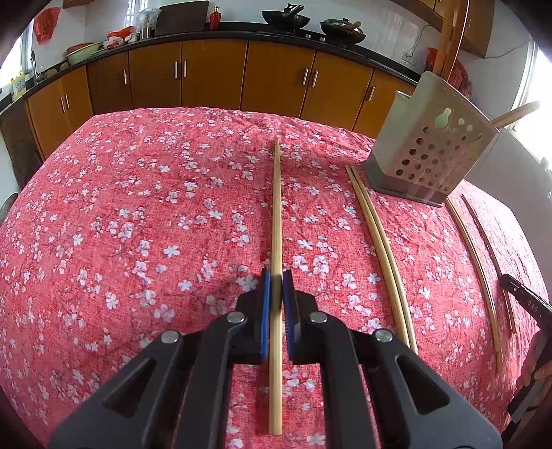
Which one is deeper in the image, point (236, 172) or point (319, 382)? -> point (236, 172)
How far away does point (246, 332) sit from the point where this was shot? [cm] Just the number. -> 6.8
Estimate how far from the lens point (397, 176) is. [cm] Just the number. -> 19.7
